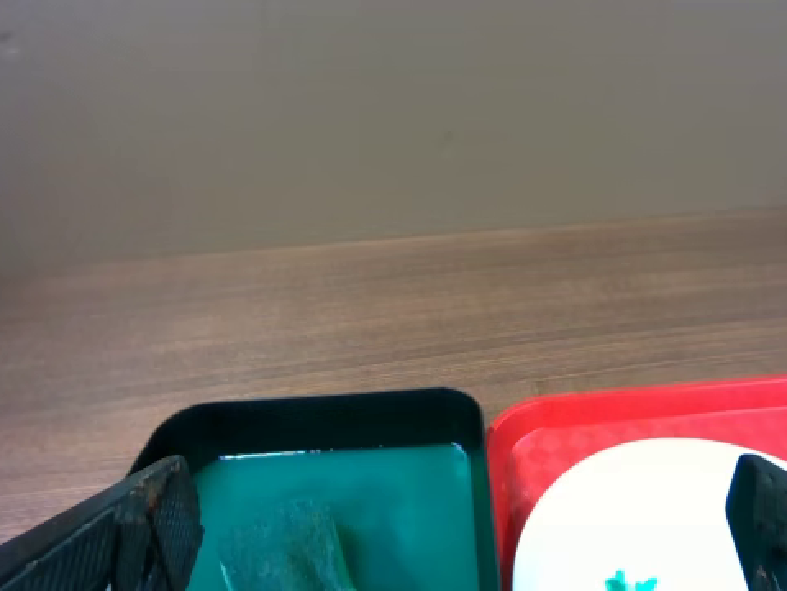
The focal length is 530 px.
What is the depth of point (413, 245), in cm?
58.4
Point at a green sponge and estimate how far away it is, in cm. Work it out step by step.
Pixel: (279, 550)
Endpoints: (218, 545), (340, 545)
Size in the image = 340 - 218 = 122 px
True size ≈ 6.3 cm
Distance = focal length * true size / size in the image = 530 * 6.3 / 122 = 27.4 cm
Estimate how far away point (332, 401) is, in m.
0.312
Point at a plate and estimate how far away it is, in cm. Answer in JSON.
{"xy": [630, 514], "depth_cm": 27.5}
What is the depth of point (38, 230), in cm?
55.9
